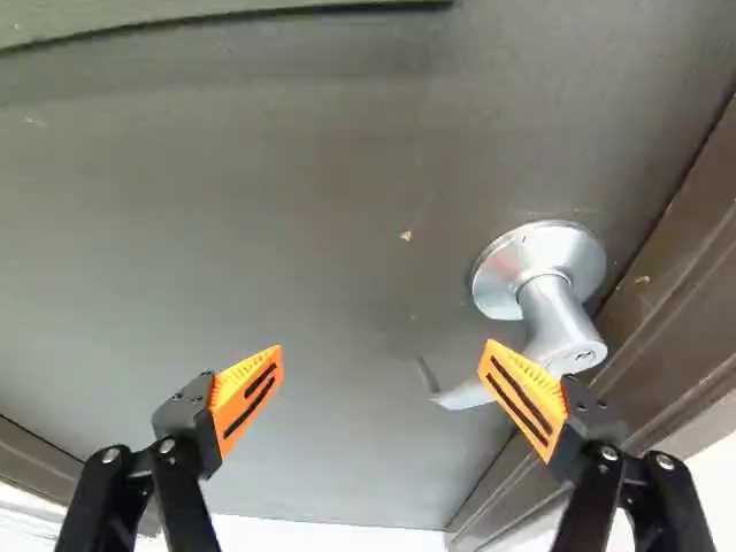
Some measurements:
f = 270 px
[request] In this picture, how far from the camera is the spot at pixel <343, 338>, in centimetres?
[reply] about 25.5 centimetres
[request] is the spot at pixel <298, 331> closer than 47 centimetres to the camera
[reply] yes
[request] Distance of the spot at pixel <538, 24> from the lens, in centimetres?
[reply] about 11.6 centimetres
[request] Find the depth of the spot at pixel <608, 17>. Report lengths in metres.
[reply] about 0.112 metres
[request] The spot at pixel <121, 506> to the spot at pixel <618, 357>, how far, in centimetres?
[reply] about 28.2 centimetres
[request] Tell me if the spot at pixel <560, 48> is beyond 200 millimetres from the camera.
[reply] no
